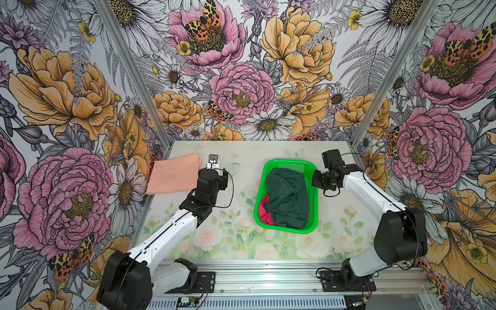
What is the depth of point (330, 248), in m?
0.843
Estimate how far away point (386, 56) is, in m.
0.882
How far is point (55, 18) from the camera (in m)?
0.560
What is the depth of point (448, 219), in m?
0.684
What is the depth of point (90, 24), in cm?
68.4
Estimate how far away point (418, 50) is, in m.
0.798
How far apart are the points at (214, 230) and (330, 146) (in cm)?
86.2
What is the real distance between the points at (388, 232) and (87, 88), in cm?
98.9
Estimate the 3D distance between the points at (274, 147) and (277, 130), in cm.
10.7
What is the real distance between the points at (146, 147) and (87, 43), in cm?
49.5
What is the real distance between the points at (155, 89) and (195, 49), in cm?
31.0
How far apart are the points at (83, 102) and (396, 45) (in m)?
1.238
